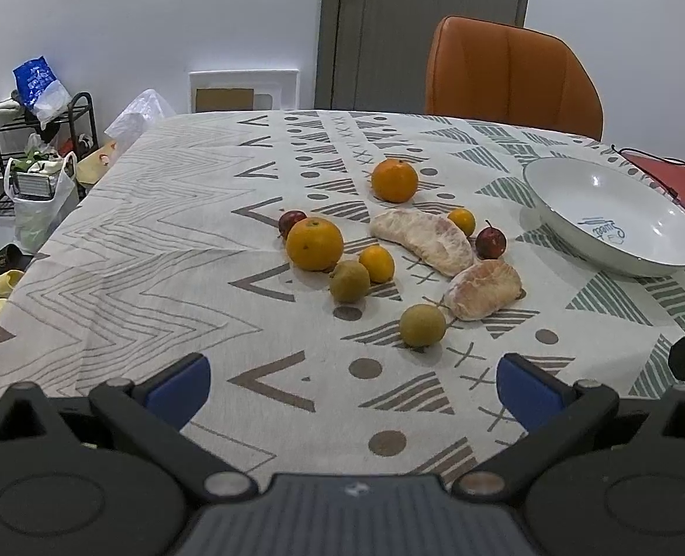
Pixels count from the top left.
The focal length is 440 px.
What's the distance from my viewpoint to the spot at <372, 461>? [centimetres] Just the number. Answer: 19.3
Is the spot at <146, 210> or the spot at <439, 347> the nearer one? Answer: spot at <439, 347>
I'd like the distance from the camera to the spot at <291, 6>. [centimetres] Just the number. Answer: 147.1
